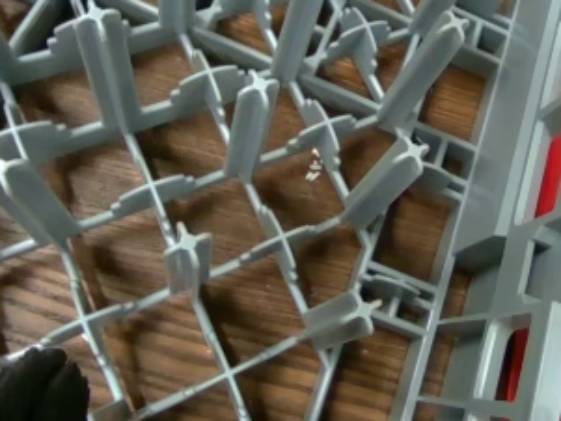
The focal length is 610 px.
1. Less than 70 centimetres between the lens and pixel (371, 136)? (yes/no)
yes
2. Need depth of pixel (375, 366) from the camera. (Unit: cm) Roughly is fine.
about 26 centimetres
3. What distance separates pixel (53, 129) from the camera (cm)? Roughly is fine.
about 24 centimetres
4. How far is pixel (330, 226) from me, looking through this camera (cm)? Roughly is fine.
about 26 centimetres
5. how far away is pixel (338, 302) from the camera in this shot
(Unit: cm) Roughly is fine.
about 20 centimetres
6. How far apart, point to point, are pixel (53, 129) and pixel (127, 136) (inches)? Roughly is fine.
about 1 inch
